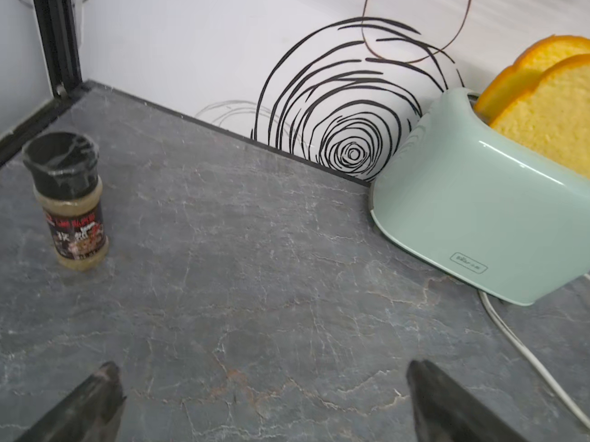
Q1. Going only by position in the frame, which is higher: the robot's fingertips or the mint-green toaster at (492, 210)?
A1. the mint-green toaster at (492, 210)

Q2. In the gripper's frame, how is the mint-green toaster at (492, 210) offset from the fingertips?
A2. 8.4 inches right; 1.8 inches down; 7.4 inches forward

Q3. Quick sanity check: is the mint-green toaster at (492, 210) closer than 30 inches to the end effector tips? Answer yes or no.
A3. yes

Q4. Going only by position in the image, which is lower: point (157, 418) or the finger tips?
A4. point (157, 418)

